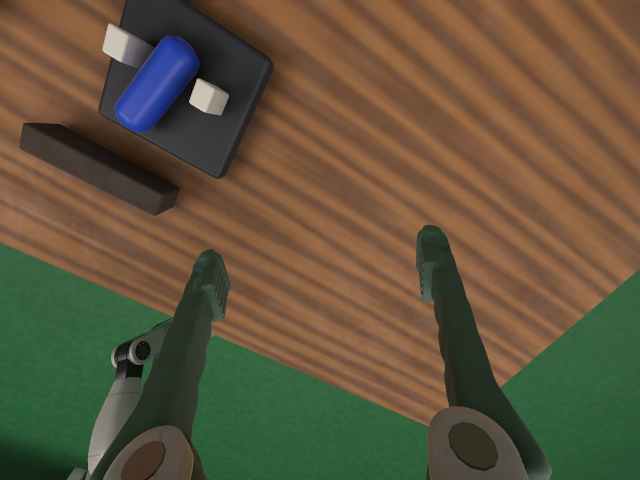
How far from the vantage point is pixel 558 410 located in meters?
1.836

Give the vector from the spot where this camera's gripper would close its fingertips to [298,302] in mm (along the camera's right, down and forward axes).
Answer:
(-42, 109, 337)

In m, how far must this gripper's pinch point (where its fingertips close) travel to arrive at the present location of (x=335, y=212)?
0.277

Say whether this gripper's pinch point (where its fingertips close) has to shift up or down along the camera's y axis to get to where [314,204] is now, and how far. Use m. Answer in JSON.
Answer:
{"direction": "up", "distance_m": 0.072}

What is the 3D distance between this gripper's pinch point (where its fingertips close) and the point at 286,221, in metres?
0.284

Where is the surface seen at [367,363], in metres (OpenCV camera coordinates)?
(0.103, 0.269, 0.573)

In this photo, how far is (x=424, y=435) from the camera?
1.930 m

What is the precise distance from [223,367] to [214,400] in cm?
31.6

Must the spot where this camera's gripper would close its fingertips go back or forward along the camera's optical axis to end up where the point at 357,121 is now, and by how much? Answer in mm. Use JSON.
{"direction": "forward", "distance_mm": 217}

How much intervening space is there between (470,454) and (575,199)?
562 millimetres

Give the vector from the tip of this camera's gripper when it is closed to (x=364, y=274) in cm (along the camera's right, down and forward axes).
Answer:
(8.3, 5.2, 31.4)

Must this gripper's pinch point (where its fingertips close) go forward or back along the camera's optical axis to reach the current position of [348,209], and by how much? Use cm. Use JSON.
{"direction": "forward", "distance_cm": 26.7}

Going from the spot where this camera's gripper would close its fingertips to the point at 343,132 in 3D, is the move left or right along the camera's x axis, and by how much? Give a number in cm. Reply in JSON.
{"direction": "right", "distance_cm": 3.6}

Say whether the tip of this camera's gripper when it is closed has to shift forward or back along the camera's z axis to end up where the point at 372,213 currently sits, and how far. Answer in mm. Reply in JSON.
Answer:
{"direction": "forward", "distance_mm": 270}

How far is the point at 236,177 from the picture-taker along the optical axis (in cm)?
42.3

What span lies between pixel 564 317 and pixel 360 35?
2.095ft

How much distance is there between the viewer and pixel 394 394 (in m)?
0.609

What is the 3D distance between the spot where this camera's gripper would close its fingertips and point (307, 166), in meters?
0.274

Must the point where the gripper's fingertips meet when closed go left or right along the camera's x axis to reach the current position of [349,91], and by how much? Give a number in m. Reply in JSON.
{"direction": "right", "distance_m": 0.043}

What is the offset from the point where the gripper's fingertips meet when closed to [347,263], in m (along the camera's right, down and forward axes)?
(0.051, 0.031, 0.306)
